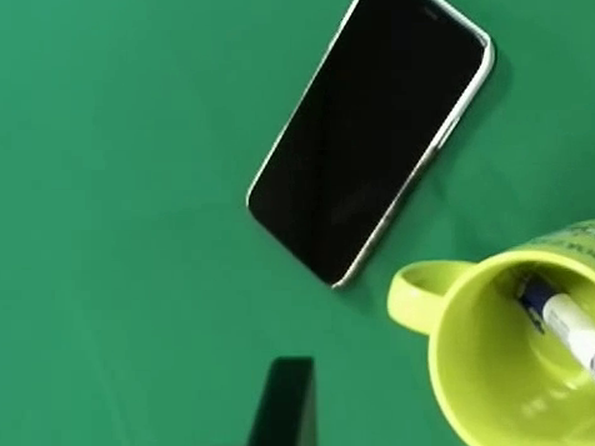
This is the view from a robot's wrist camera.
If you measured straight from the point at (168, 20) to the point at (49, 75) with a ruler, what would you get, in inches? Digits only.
3.9
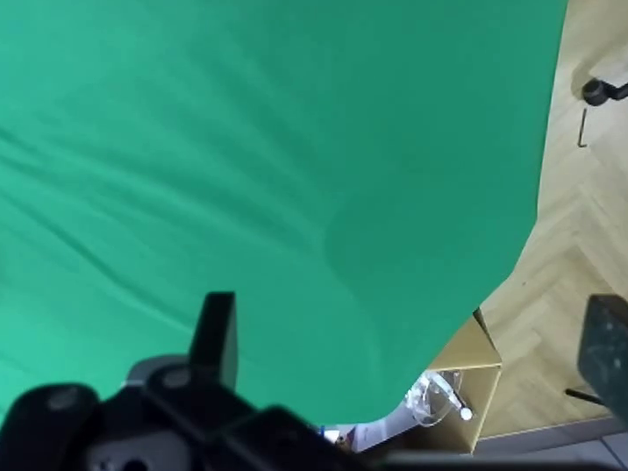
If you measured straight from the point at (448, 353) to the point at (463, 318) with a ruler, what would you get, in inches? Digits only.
20.6
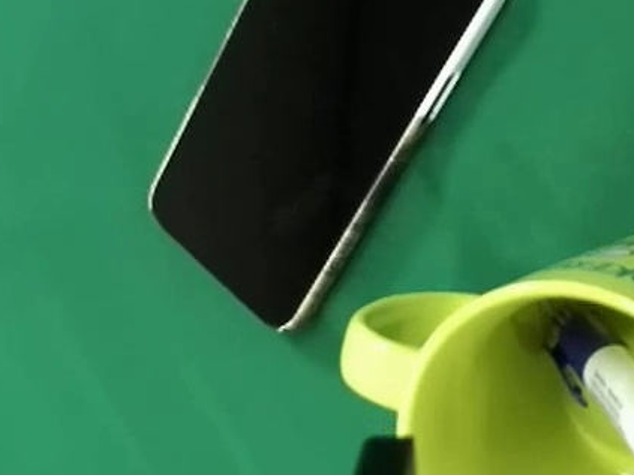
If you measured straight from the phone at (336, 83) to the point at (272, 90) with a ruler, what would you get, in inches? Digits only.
1.0
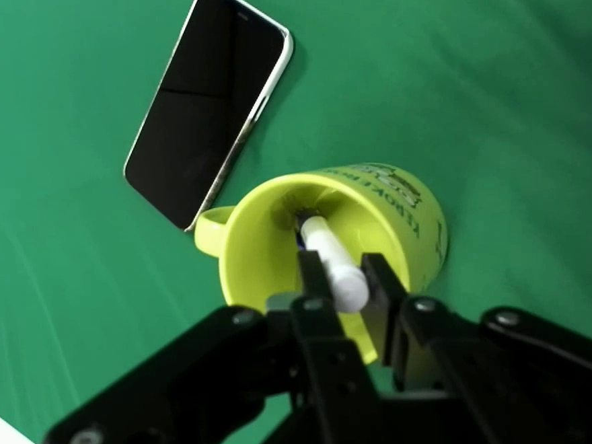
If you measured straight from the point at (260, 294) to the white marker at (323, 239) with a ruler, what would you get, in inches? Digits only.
2.1
